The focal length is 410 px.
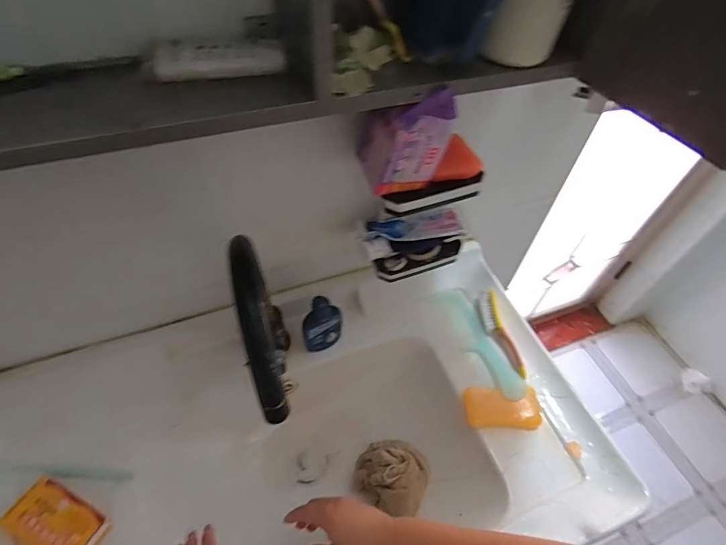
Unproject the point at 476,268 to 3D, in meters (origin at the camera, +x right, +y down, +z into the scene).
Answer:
(0.209, -0.008, 0.752)

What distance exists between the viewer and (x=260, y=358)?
31.4cm

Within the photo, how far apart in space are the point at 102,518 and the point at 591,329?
175.3 cm

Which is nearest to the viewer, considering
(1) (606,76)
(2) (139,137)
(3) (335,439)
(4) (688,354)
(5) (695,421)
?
(2) (139,137)

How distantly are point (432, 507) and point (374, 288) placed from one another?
1.103ft

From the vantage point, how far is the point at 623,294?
1.66m

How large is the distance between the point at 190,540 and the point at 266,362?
0.937 feet

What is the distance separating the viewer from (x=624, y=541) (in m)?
1.24

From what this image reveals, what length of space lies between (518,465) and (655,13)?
53.5 cm

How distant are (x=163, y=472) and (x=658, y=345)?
1901 millimetres

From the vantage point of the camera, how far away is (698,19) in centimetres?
30.3

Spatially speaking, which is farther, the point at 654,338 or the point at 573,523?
the point at 654,338

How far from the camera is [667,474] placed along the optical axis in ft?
4.68

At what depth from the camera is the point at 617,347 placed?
5.495 ft

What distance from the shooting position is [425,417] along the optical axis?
2.120 feet

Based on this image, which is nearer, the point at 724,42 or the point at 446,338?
the point at 724,42

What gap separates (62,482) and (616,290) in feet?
5.97

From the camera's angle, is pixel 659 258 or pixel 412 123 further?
pixel 659 258

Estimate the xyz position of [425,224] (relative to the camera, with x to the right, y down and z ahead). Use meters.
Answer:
(0.091, -0.070, 0.596)

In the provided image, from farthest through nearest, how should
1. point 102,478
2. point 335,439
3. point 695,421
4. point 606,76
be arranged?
point 695,421
point 335,439
point 102,478
point 606,76

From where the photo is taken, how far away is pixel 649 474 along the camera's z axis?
1.47 meters

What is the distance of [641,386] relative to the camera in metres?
1.57

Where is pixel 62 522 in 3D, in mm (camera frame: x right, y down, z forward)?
(-352, 292, 477)
